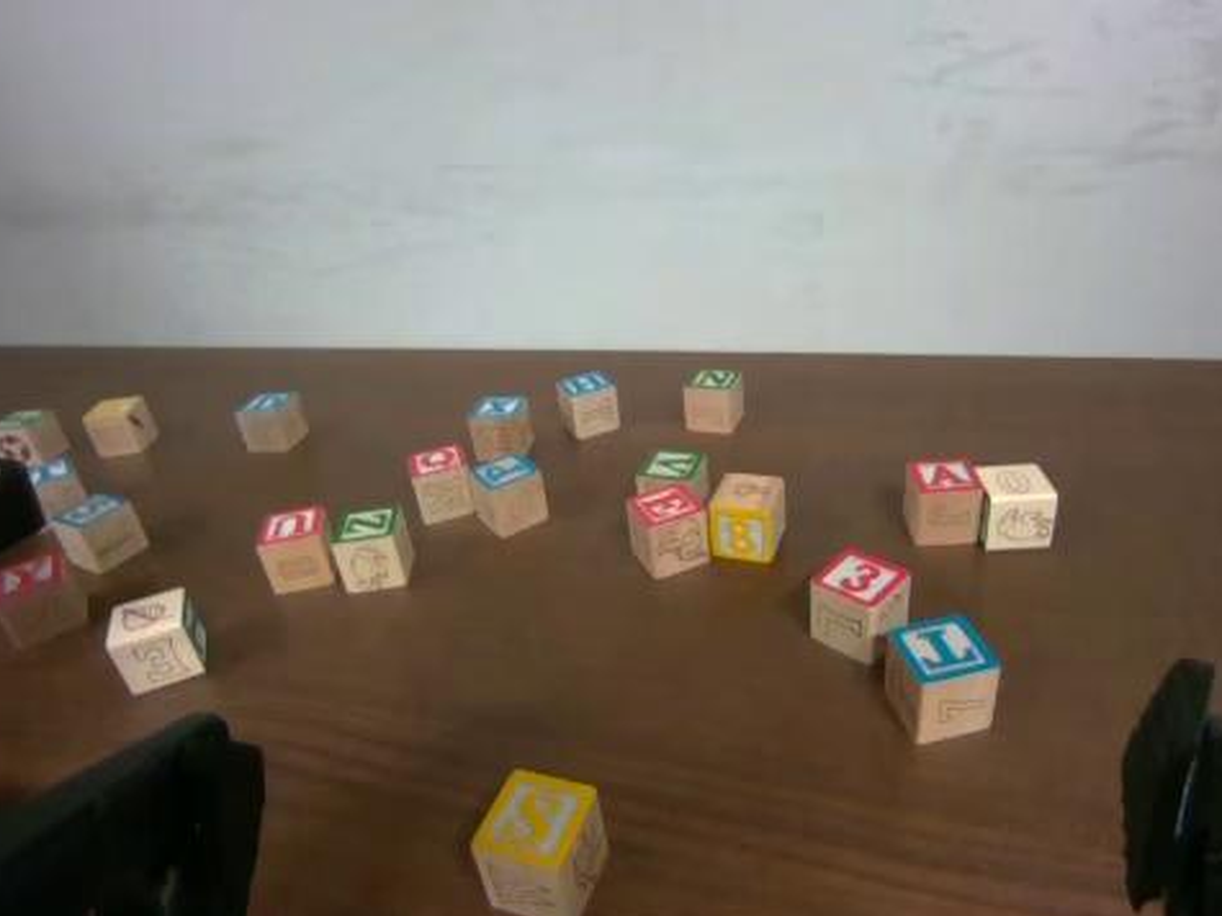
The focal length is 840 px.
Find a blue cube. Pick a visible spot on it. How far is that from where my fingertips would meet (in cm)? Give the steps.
Where the fingertips would meet: pixel (649, 767), depth ≈ 9.5 cm
Blue cube: pixel (942, 675), depth ≈ 28.9 cm
Forward = object depth − fingertip depth = 28.9 − 9.5 = 19.4 cm
Right of the fingertips ≈ 10.1 cm
Down from the fingertips ≈ 4.0 cm
Distance = √(forward² + right² + down²) = √(19.4² + 10.1² + 4.0²) = 22.2 cm
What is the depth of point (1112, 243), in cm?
53.6
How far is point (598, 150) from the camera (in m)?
0.591
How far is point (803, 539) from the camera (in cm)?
42.1
